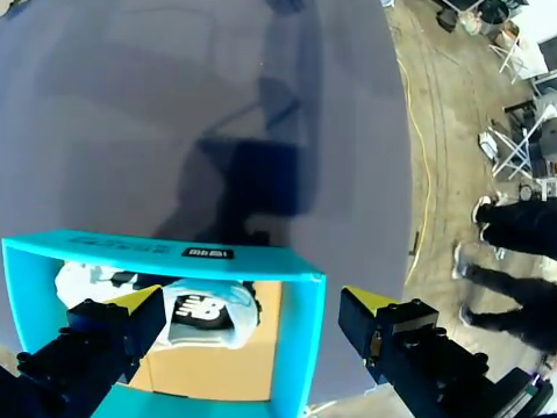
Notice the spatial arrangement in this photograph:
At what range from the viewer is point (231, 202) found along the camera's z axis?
340 millimetres

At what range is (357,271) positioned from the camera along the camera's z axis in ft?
1.257

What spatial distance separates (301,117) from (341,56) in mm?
160

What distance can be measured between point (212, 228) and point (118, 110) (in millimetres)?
239

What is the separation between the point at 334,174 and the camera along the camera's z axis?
1.220ft

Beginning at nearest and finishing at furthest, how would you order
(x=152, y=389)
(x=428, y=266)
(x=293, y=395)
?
1. (x=293, y=395)
2. (x=152, y=389)
3. (x=428, y=266)

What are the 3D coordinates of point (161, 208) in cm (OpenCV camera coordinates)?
(-16.5, 0.0, 31.9)

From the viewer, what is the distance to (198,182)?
33.0 cm

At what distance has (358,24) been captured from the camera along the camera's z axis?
387 millimetres

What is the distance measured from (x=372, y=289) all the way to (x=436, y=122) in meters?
1.545

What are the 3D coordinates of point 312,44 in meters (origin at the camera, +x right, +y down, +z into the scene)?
(0.067, -0.290, 0.365)

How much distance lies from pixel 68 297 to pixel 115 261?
169 mm

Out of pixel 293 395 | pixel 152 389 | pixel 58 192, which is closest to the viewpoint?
pixel 293 395

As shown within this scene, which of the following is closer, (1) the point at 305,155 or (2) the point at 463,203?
(1) the point at 305,155

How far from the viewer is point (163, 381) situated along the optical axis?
12.26 inches

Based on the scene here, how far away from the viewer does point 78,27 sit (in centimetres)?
26.6

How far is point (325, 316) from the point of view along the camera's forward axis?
1.224 ft

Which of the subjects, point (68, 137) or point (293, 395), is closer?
point (293, 395)

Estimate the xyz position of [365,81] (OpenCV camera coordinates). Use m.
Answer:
(0.165, -0.228, 0.386)

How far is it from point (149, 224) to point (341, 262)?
11.65 inches

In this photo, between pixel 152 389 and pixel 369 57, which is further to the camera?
pixel 369 57

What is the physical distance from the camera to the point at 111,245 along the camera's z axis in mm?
238

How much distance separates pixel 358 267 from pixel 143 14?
60.1 centimetres
